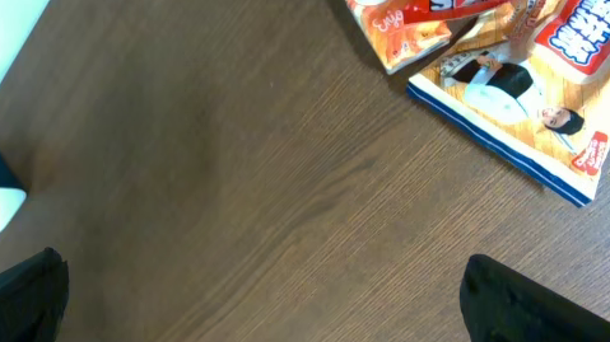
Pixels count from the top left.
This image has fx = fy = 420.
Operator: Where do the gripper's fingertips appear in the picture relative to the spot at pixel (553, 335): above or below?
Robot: above
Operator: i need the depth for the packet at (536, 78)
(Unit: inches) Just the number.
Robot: 10.4
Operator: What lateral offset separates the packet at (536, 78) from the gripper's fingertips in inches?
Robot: 6.9 right
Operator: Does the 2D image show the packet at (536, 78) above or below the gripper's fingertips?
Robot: above
